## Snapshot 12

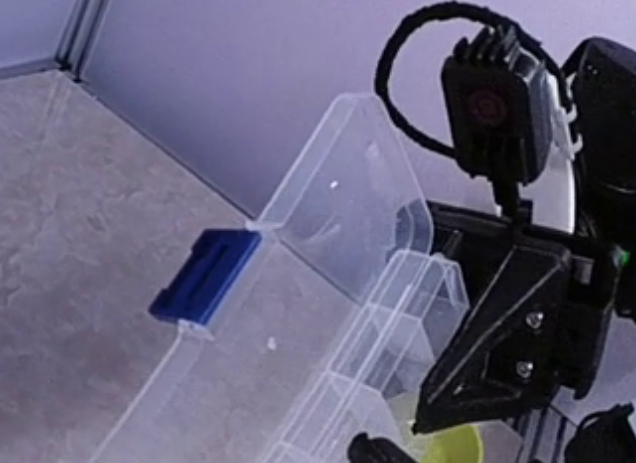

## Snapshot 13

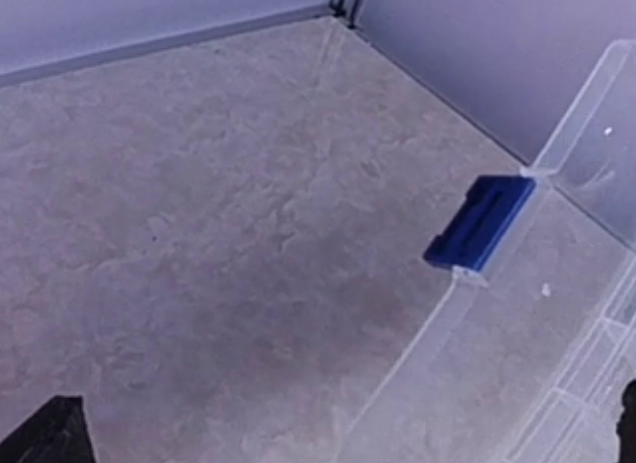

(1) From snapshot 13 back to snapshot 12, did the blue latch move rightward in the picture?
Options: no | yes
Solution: no
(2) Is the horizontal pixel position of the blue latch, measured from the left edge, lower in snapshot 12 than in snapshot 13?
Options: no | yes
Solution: yes
